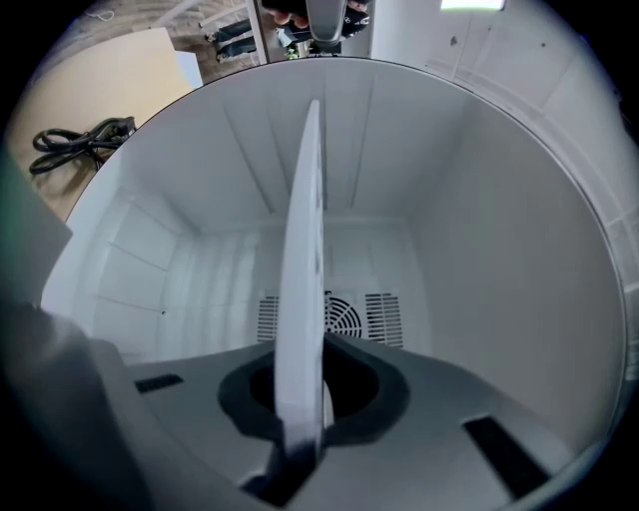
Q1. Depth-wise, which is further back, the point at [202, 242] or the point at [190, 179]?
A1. The point at [202, 242].

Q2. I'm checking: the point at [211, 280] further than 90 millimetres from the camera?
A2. Yes.

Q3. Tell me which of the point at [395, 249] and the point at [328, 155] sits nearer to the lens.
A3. The point at [328, 155].

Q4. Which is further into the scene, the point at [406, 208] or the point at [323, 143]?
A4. The point at [406, 208].

